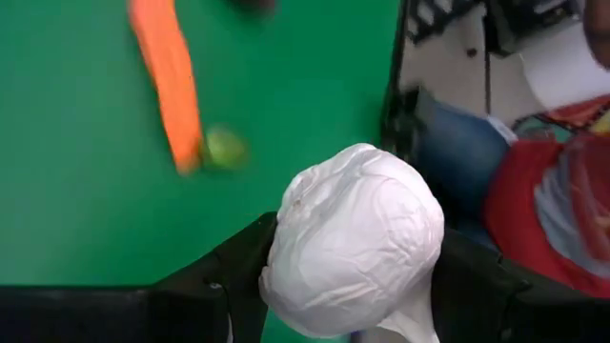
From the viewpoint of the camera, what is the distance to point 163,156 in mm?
227

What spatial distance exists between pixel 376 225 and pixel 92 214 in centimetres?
19.7

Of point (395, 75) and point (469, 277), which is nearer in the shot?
point (469, 277)

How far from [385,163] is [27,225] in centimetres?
20.9

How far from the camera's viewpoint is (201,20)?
26.3cm

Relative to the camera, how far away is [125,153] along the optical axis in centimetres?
21.3

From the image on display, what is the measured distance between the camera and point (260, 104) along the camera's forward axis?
28.3 centimetres

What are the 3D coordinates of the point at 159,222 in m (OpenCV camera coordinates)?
(-0.105, 0.034, 0.218)

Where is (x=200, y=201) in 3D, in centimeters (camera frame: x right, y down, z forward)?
(-8.2, 2.1, 23.7)

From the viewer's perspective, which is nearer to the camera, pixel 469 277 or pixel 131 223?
pixel 469 277

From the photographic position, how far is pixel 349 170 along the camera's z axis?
0.298ft

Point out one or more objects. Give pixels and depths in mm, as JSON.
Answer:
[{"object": "white garlic bulb", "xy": [353, 237], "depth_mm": 76}]

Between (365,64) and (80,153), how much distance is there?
30.7 cm

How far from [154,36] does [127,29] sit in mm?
41

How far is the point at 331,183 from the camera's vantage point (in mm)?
91

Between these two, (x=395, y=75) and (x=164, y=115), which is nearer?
(x=164, y=115)

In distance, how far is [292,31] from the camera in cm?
31.9

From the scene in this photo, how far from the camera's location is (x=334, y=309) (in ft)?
0.25
